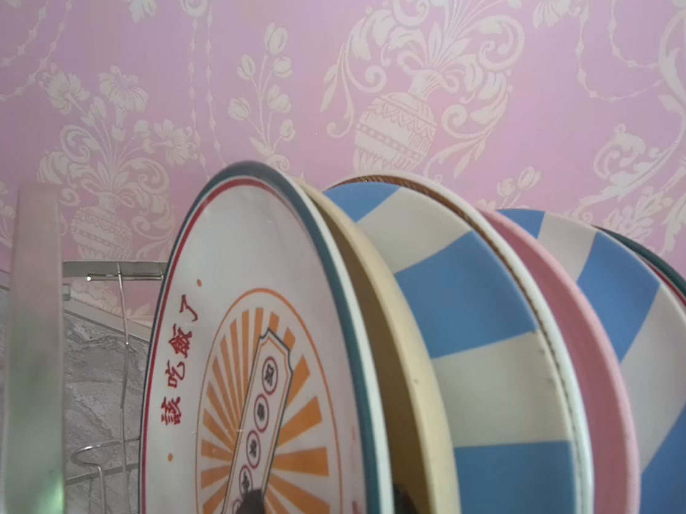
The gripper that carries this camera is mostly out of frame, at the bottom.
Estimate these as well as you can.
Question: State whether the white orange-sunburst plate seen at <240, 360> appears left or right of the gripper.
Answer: left

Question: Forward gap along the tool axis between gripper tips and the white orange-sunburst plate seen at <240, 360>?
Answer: approximately 76 millimetres

